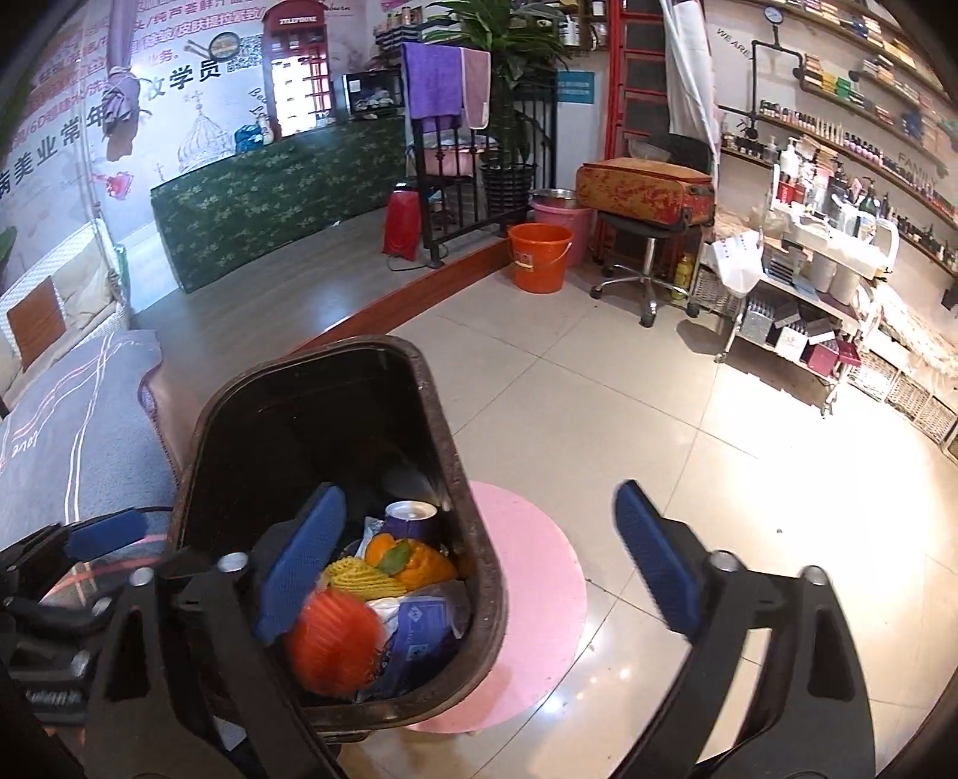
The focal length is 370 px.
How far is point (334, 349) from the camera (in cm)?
31.2
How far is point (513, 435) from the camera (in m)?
0.987
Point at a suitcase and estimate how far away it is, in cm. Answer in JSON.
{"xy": [644, 186], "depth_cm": 106.1}
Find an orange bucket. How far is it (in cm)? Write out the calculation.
Pixel: (539, 255)
Edge pixels: (512, 258), (568, 258)
Span in pixels = 568 - 512 = 56 px
True span ≈ 24.0 cm
Distance from the camera = focal length × true span / span in pixels = 370 × 24.0 / 56 = 158.6 cm
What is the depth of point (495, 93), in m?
1.303
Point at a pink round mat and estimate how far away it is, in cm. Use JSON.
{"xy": [539, 600], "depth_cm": 38.9}
